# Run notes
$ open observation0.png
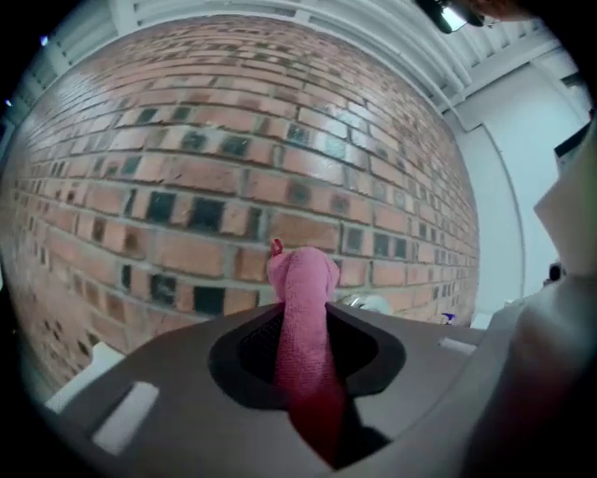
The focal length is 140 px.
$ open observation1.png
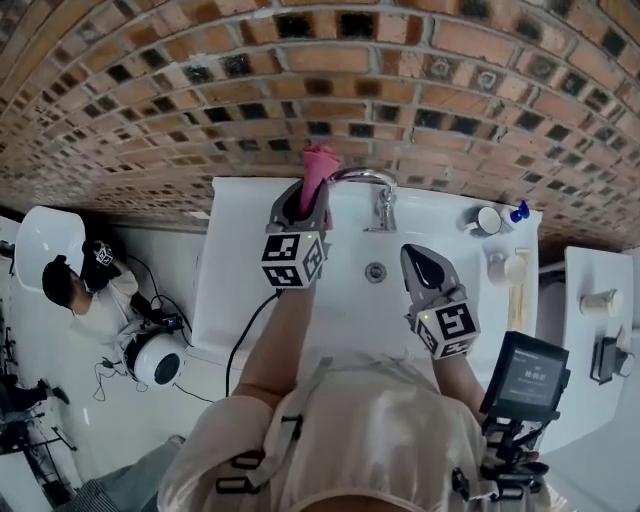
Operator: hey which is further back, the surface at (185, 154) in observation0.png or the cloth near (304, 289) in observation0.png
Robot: the surface at (185, 154) in observation0.png
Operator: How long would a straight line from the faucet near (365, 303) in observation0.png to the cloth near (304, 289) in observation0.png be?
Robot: 91 mm
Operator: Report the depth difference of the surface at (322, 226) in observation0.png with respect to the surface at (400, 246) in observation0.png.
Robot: -58 mm
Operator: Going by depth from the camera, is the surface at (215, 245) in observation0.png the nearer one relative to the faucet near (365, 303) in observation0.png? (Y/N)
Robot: N
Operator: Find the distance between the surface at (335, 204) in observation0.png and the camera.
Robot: 238 mm
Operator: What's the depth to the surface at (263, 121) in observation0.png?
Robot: 210 mm
